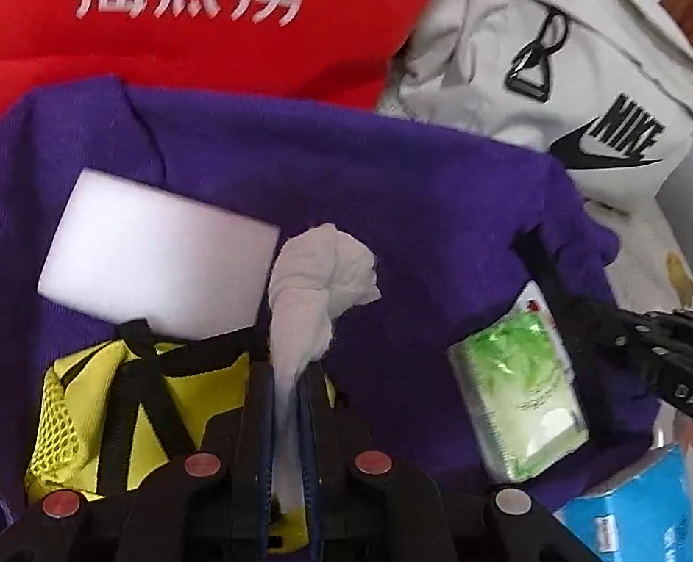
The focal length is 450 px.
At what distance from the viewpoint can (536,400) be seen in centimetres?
19.3

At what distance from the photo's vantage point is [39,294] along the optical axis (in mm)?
148

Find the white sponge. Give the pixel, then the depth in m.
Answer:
[158,258], 0.147 m

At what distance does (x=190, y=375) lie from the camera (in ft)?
0.463

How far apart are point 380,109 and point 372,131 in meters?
0.079

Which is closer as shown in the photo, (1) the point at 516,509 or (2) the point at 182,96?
(1) the point at 516,509

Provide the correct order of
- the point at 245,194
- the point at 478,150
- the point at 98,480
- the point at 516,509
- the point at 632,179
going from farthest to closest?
1. the point at 632,179
2. the point at 478,150
3. the point at 245,194
4. the point at 98,480
5. the point at 516,509

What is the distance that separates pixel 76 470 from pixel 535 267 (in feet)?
0.891

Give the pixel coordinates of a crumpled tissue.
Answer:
(324, 283)

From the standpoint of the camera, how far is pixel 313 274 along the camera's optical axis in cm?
11.6

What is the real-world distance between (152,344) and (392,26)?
17.6 cm

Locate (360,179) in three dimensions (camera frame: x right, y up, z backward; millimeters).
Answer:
(9, 56, -246)

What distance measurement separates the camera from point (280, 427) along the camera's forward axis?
0.353 ft

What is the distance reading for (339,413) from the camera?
0.097m

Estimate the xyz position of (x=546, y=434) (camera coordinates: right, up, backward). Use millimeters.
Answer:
(96, -72, -190)

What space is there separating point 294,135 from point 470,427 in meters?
0.169

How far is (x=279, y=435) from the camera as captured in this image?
10.7 centimetres

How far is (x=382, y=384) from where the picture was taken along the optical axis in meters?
0.200

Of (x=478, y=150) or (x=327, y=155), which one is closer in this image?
(x=327, y=155)
